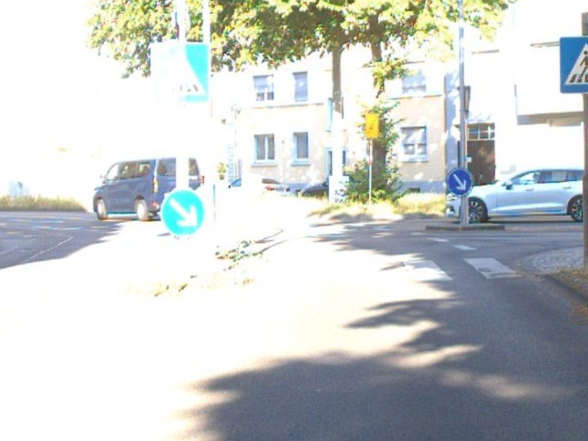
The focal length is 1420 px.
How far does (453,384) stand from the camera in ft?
33.7

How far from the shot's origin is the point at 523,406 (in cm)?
914

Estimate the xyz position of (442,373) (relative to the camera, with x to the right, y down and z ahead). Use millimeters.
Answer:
(1134, 1112, 10829)

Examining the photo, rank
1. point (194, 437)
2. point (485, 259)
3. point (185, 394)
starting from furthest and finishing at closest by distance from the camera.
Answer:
point (485, 259), point (185, 394), point (194, 437)

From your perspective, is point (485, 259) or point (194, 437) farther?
point (485, 259)

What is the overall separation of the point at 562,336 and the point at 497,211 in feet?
81.3

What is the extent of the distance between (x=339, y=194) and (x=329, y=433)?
4139cm

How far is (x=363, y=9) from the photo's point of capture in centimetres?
4275

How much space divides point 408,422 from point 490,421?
506 millimetres

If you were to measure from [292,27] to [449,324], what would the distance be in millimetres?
34845

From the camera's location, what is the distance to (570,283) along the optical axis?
1680cm

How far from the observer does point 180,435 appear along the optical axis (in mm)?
8377

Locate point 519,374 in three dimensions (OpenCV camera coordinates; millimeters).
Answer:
(1699, 1108, 10638)

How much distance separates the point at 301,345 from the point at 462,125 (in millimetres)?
53733

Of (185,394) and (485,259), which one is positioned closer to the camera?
(185,394)

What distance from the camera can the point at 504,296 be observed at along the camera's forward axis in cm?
1654

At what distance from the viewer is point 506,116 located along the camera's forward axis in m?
62.4

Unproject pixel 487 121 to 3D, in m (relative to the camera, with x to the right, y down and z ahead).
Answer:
(9.15, -4.44, 66.56)

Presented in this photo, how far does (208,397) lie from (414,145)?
57.7m

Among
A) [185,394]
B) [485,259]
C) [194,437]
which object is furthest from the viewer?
[485,259]

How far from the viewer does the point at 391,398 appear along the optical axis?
9709mm

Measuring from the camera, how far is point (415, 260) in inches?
895
